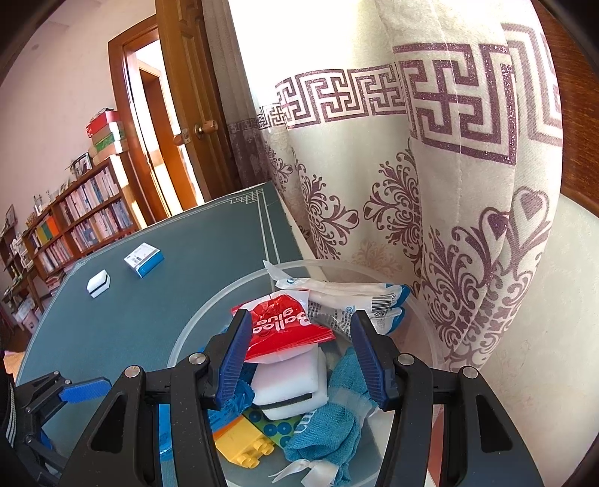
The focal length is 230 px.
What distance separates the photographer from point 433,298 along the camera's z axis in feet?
0.463

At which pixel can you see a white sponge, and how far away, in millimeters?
[288,386], 118 millimeters

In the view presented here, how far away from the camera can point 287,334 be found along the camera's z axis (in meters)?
0.135

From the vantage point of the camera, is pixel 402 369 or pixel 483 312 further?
pixel 483 312

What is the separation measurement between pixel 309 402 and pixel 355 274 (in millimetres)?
135

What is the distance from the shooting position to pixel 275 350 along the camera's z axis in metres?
0.128

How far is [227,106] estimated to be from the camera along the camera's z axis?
872 mm

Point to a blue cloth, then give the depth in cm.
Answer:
[330, 423], 10.4 cm

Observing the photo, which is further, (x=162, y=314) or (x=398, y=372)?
(x=162, y=314)

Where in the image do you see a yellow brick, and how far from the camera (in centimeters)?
[240,446], 10.5 centimeters

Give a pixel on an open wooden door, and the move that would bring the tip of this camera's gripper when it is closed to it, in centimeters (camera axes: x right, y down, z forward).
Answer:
(187, 112), offset (-40.1, -53.9, 51.1)

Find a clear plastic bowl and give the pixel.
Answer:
(195, 330)

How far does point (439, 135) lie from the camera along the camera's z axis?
7.8 centimetres

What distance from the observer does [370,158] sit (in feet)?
0.659

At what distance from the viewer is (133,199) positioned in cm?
122.7

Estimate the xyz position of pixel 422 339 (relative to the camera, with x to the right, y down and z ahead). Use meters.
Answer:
(0.093, 0.064, 0.148)

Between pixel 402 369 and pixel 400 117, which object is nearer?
pixel 402 369

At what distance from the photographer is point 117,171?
106.5cm

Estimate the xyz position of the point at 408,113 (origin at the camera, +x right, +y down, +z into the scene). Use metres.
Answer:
(0.055, -0.071, 0.091)

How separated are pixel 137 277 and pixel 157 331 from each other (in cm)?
18.2

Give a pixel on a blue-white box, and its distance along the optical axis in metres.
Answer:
(144, 259), 0.365 metres

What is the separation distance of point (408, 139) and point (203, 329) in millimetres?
261

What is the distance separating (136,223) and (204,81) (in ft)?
3.271
